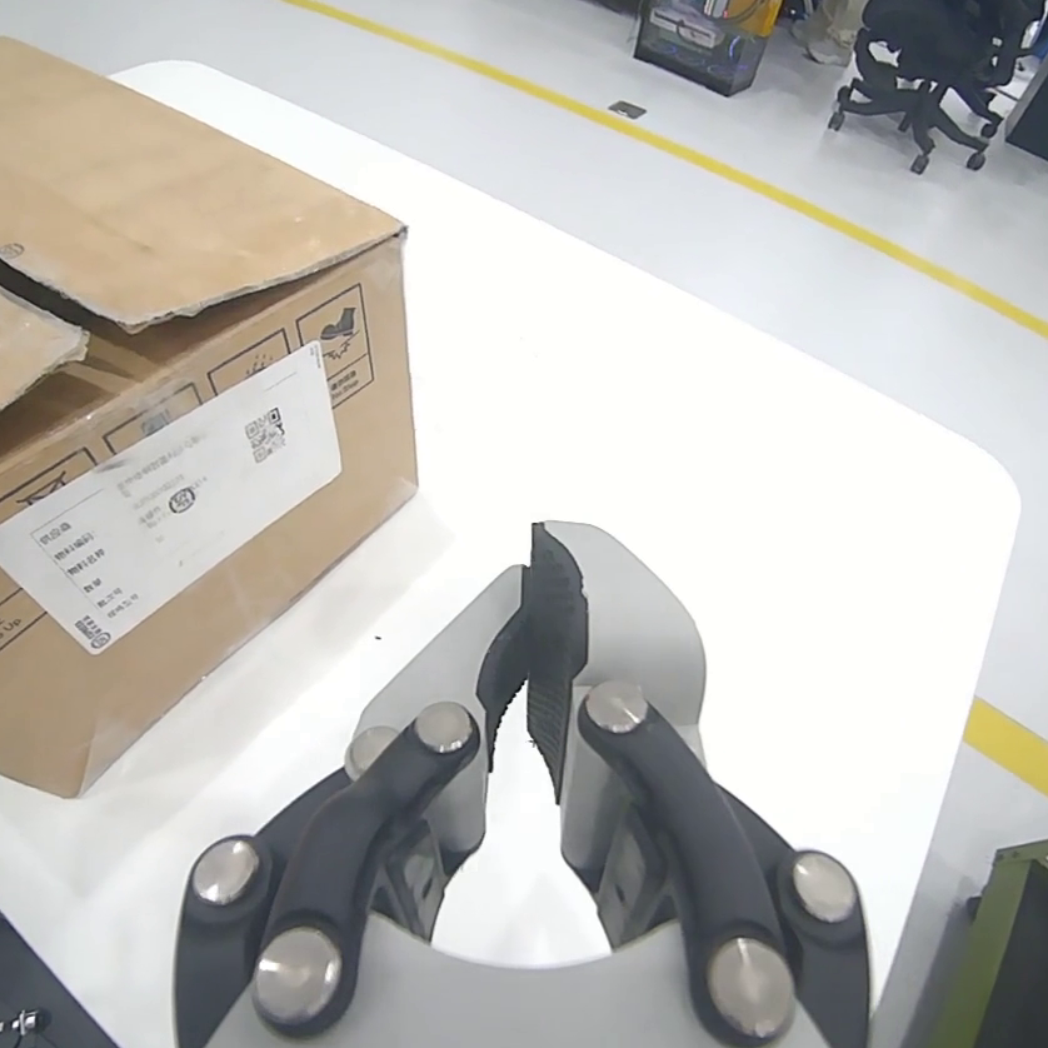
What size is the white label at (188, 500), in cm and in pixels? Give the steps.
True span ≈ 12.6 cm
Edges: (33, 598), (332, 411)
Span in the image = √((332 - 33)² + (598 - 411)²) = 353 px
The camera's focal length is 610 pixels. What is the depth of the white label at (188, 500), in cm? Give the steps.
Distance from the camera = focal length · true span / span in the image = 610 · 12.6 / 353 = 21.8 cm
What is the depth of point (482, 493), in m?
0.38
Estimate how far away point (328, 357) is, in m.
0.24
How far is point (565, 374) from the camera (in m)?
0.44
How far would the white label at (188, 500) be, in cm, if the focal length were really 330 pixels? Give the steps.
Distance from the camera = focal length · true span / span in the image = 330 · 12.6 / 353 = 11.8 cm
